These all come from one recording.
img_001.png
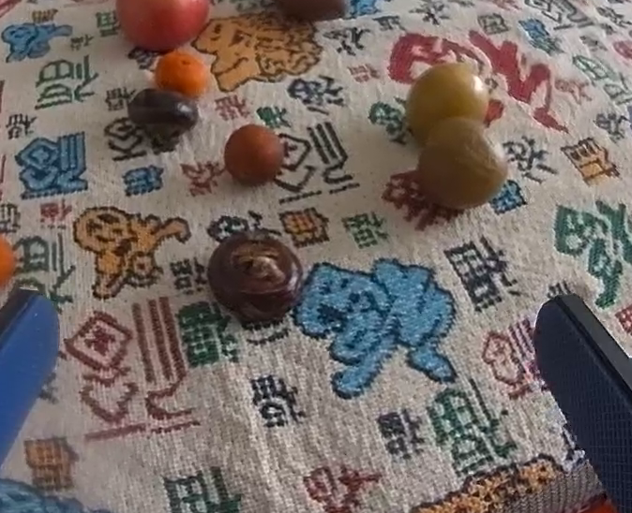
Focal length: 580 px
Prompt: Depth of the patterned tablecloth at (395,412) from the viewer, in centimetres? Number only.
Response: 23.8

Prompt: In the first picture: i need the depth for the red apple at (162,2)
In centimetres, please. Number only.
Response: 34.1

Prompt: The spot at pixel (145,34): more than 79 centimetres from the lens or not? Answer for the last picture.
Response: no

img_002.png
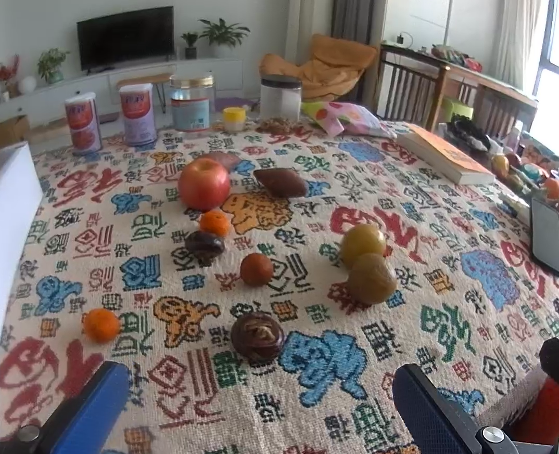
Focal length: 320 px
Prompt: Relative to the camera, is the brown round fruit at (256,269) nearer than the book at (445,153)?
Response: yes

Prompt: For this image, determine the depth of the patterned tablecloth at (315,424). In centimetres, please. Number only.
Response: 19.7

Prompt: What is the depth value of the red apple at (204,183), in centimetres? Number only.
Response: 37.3

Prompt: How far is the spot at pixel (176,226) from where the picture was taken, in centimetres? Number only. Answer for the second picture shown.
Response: 37.1

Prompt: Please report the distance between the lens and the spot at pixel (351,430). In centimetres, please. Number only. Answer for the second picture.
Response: 19.4

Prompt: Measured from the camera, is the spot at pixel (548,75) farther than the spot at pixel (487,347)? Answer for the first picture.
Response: yes

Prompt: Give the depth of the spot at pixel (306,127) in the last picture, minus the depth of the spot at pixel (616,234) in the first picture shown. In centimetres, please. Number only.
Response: 39.3

